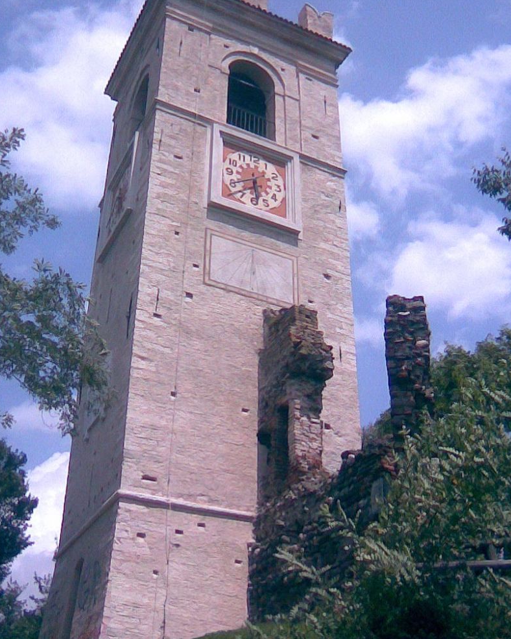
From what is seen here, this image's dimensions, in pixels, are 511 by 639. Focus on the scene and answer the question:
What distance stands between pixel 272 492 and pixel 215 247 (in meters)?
5.91

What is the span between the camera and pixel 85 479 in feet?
56.8

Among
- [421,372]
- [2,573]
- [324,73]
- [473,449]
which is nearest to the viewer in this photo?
[473,449]

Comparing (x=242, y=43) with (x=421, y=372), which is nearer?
(x=421, y=372)

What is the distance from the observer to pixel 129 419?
51.9 feet

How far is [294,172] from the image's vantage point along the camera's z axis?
855 inches

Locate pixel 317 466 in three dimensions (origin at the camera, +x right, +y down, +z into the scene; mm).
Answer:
(1128, 2681, 15602)

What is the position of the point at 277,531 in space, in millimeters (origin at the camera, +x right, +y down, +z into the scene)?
(375, 3560, 14388)

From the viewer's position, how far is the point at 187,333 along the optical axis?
17.5m

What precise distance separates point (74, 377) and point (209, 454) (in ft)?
12.8

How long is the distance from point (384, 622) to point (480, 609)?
0.87 metres

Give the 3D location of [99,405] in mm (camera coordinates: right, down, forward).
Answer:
(-3241, 1778, 17733)

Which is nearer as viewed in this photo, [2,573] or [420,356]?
[420,356]

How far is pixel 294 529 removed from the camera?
13857mm

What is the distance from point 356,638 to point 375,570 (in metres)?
0.60

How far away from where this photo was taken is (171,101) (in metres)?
21.3

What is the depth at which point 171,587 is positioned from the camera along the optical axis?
14394 mm

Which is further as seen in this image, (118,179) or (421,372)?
(118,179)

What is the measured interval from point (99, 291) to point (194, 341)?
14.4ft

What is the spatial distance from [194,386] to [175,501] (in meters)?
2.58

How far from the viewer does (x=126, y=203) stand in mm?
20782

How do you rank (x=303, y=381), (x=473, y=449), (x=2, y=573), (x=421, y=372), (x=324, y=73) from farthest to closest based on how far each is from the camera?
(x=324, y=73) → (x=2, y=573) → (x=303, y=381) → (x=421, y=372) → (x=473, y=449)

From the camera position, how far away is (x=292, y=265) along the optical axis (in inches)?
785
